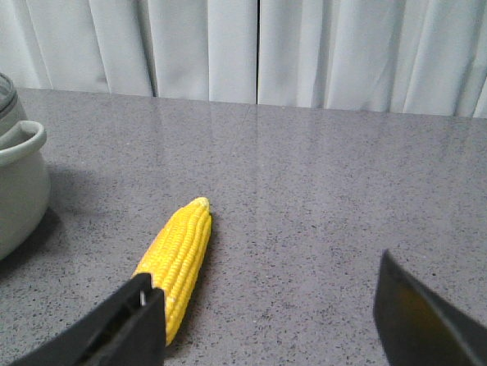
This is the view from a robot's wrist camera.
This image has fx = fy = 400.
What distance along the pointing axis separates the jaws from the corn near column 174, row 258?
roughly 19.2cm
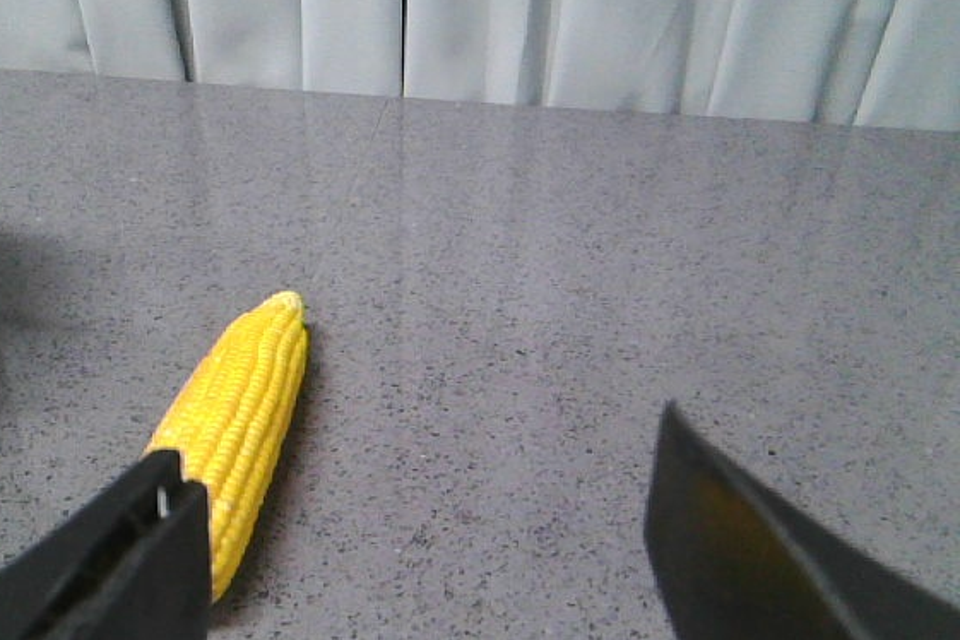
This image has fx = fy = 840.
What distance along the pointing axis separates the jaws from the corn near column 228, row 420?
roughly 19.0cm
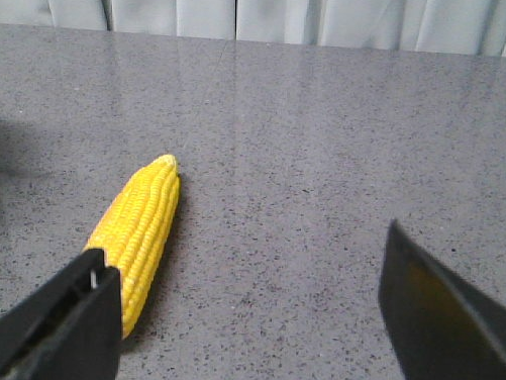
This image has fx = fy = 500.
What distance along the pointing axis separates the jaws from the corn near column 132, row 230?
roughly 19.0cm
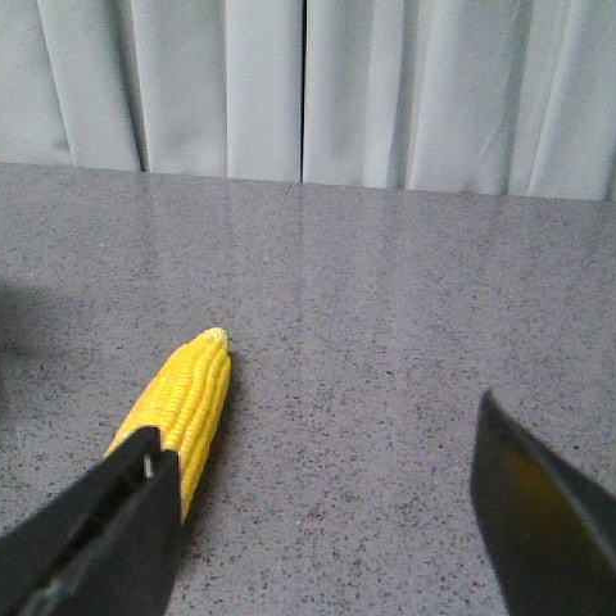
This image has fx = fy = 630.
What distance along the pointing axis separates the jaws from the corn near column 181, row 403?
roughly 20.7cm
